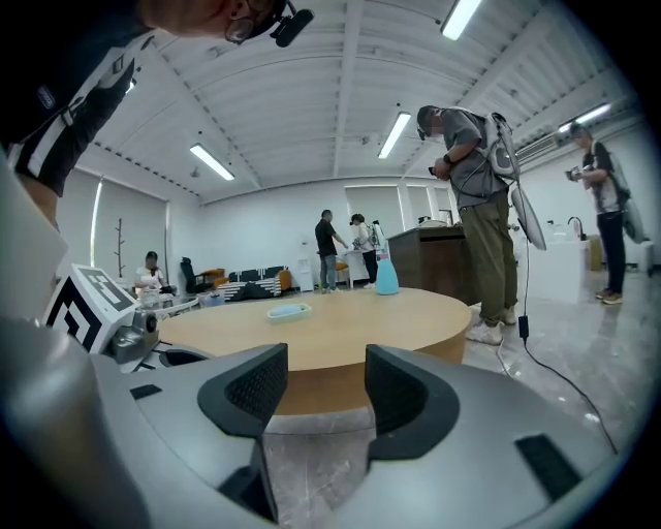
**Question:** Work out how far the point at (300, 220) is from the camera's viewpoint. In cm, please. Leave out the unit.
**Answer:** 359.2

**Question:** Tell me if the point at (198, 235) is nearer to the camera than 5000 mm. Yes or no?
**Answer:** Yes

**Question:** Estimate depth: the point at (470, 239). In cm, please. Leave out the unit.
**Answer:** 69.3

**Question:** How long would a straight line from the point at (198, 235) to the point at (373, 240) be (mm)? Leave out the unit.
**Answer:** 4316

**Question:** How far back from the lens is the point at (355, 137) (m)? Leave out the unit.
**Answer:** 2.398

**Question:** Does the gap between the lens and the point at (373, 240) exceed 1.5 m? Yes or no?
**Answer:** Yes

